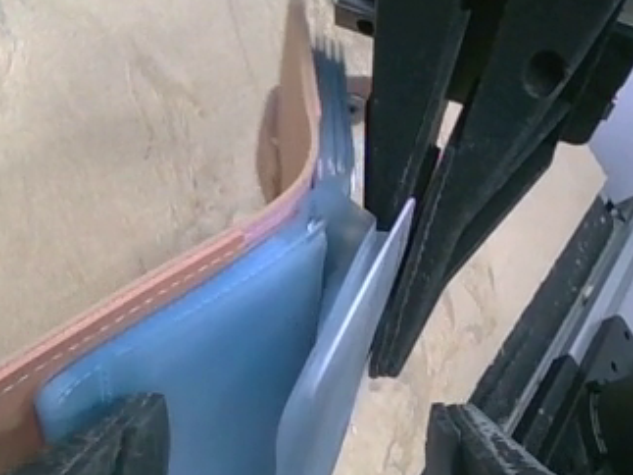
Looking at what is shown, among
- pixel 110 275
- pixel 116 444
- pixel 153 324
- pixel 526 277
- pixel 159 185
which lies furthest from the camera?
pixel 526 277

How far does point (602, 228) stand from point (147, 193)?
40.9 cm

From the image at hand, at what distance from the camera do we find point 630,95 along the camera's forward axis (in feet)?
2.222

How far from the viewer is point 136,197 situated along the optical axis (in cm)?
30.5

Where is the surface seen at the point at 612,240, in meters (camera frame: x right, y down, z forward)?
(0.218, 0.003, 0.618)

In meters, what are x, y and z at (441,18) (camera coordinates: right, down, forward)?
(0.025, -0.042, 0.167)

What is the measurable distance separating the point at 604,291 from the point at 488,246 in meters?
0.135

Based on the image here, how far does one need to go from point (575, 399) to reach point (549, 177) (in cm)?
17.7

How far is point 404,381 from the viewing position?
0.372 metres

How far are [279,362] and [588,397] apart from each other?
1.080 feet

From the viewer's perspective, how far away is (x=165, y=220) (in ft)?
1.020

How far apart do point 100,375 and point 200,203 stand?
19.4 cm

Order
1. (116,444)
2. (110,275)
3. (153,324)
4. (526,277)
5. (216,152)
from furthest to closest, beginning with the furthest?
(526,277) → (216,152) → (110,275) → (153,324) → (116,444)

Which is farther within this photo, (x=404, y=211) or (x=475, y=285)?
(x=475, y=285)

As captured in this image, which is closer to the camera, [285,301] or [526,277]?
[285,301]

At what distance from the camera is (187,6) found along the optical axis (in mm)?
370

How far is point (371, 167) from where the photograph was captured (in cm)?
18.3

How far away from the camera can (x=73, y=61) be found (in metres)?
0.310

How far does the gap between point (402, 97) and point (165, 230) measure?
0.505 ft

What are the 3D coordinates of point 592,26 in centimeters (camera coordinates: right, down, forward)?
(5.2, -4.0, 16.1)

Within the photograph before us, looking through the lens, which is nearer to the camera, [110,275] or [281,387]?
[281,387]

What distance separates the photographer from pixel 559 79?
169 mm

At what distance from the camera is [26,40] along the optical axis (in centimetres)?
29.8
